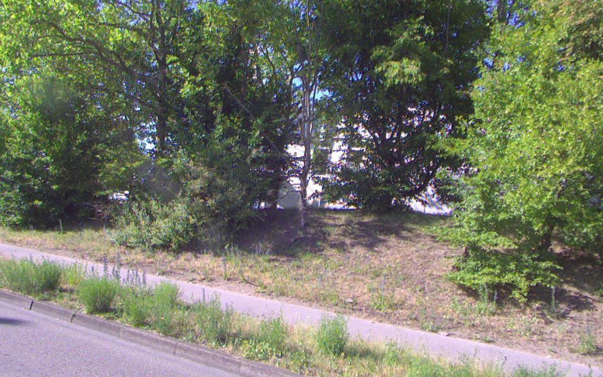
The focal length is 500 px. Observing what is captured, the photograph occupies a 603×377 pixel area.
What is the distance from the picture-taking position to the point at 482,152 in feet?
38.5

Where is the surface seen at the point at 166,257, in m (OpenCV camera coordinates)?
(-3.70, 1.82, 13.30)

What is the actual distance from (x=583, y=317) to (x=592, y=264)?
212 centimetres

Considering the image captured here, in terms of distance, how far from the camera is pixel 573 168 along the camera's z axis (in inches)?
341

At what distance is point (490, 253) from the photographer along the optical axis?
10.7 meters

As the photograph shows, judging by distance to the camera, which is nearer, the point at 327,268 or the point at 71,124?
the point at 327,268

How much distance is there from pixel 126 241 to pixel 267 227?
13.6ft

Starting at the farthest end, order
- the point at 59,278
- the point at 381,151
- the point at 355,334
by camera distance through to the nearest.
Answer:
the point at 381,151
the point at 59,278
the point at 355,334

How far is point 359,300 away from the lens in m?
10.0

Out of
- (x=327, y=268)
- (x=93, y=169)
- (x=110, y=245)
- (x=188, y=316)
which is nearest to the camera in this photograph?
(x=188, y=316)

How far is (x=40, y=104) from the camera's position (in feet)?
59.0

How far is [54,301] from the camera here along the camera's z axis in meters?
7.53

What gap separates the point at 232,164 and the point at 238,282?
585 centimetres

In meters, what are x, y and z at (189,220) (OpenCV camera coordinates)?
(-3.11, 0.86, 13.67)

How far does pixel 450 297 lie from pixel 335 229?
4703 mm

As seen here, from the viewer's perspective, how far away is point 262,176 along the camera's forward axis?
1665 centimetres

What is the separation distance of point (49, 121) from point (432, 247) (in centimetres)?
1290

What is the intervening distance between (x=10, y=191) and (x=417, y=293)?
13372mm

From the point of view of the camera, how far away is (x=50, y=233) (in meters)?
16.2

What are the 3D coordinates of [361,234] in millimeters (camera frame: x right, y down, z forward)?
(1655, 1226, 13788)

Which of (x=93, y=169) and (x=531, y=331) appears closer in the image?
(x=531, y=331)

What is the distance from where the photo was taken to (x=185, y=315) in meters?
7.17

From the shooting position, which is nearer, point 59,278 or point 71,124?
point 59,278
